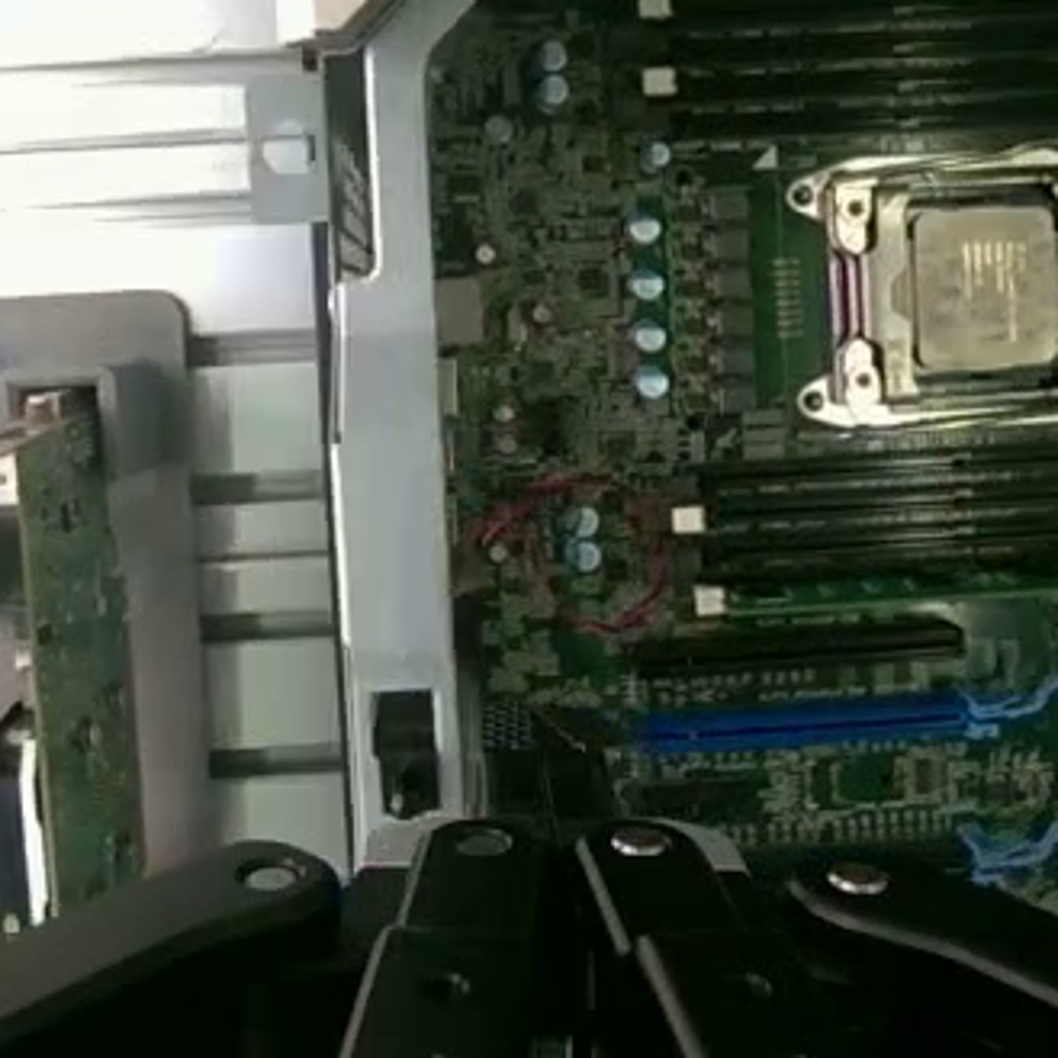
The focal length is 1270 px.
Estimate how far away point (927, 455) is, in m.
0.346
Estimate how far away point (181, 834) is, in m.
0.360
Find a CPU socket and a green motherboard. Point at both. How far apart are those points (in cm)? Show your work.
CPU socket: at (979, 284), depth ≈ 34.0 cm
Green motherboard: at (1014, 628), depth ≈ 35.0 cm
Gap across the image ≈ 9.6 cm
Depth gap = 35.0 − 34.0 = 1.0 cm
Straight-line distance = √(gap across the image² + depth gap²) = √(9.6² + 1.0²) = 9.7 cm
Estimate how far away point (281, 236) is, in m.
0.362
